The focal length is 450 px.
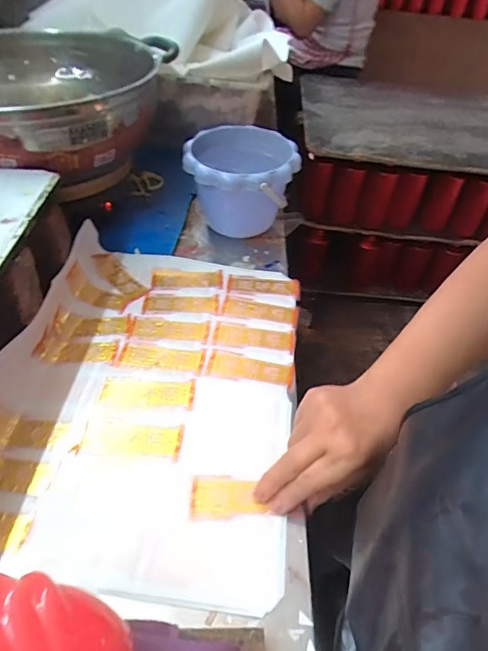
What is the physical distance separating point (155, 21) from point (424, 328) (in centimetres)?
75.5

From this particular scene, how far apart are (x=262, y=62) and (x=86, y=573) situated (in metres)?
0.755

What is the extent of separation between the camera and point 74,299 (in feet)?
1.713

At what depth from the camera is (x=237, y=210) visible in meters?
0.609

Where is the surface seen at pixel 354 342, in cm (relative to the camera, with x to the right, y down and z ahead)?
(31.9, 5.0, 129.7)

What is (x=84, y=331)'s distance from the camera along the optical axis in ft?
1.687

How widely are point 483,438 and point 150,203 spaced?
596mm

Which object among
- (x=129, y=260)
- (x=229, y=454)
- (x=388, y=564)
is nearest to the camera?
(x=388, y=564)

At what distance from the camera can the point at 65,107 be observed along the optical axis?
0.468 meters

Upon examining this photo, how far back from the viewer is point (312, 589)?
34.4 centimetres

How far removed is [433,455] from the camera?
257 mm

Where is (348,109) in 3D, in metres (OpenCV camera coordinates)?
(0.348, -0.719, 1.492)

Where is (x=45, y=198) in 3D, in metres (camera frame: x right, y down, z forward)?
(-0.206, -0.131, 0.464)

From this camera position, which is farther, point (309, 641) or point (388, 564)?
point (309, 641)

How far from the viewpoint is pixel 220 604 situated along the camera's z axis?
0.334 meters

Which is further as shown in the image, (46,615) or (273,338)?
(273,338)

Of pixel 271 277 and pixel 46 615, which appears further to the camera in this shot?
pixel 271 277

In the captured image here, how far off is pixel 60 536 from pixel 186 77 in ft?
2.215

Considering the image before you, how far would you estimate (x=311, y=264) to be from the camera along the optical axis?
4.868 feet

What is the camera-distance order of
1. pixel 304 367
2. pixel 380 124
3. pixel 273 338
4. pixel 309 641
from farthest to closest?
pixel 380 124, pixel 304 367, pixel 273 338, pixel 309 641

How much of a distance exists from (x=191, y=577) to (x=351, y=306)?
4.082 ft

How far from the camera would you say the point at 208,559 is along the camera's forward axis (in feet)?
1.165

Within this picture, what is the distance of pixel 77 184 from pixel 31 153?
6.3cm
